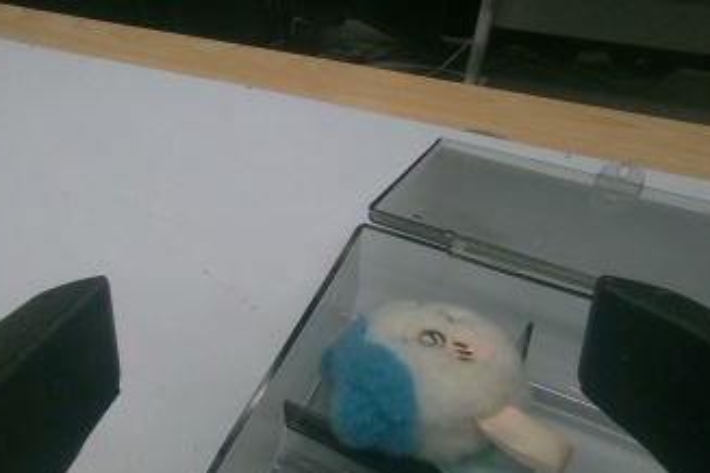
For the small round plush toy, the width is 5.0 cm.
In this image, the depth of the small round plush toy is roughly 11.9 cm.
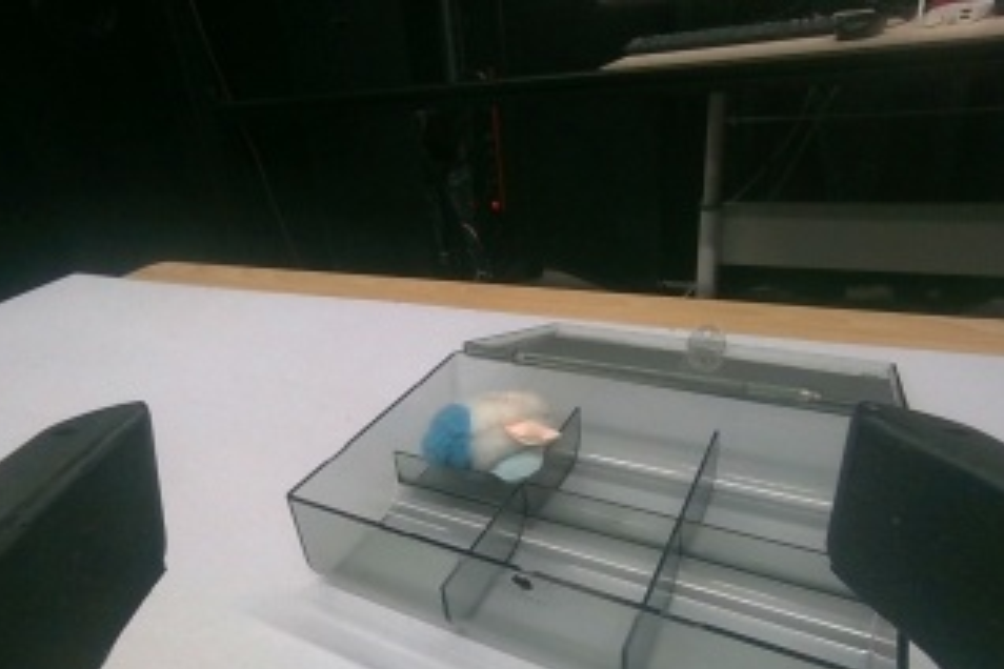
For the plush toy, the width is 3.2 cm.
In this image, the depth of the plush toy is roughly 26.3 cm.
